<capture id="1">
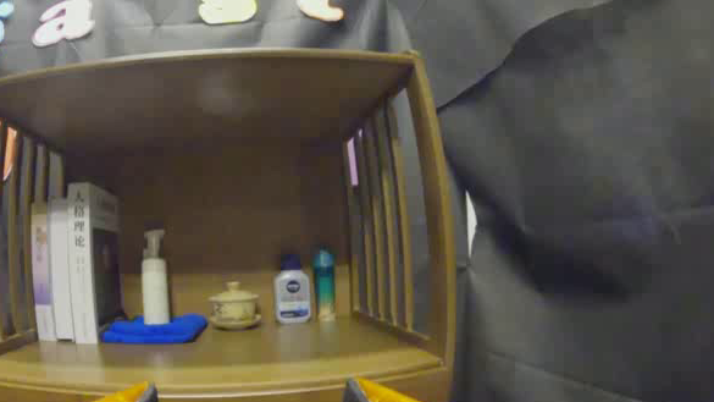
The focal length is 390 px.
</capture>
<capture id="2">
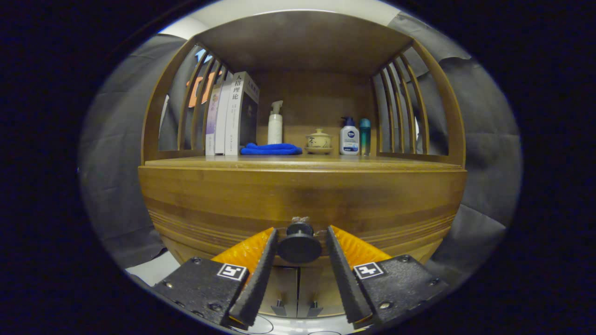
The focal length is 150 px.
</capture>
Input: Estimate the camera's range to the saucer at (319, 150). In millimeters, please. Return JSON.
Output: {"estimate_mm": 416}
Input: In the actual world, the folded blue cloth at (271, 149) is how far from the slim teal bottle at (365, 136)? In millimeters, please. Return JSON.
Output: {"estimate_mm": 314}
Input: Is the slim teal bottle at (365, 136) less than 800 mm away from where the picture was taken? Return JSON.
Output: {"estimate": true}
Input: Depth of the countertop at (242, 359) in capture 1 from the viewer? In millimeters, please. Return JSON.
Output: {"estimate_mm": 412}
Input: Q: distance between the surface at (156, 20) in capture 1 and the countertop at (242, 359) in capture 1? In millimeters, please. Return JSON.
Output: {"estimate_mm": 1302}
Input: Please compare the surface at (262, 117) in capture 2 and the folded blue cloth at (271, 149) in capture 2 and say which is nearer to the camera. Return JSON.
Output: {"estimate": "folded blue cloth at (271, 149) in capture 2"}
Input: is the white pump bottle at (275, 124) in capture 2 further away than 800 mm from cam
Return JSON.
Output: {"estimate": false}
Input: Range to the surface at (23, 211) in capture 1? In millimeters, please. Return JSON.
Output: {"estimate_mm": 421}
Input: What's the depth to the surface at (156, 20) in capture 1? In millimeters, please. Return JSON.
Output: {"estimate_mm": 1109}
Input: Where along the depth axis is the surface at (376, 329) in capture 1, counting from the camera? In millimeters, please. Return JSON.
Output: {"estimate_mm": 564}
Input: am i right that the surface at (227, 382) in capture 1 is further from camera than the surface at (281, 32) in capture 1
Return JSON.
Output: {"estimate": false}
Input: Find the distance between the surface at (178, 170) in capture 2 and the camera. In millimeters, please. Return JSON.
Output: {"estimate_mm": 134}
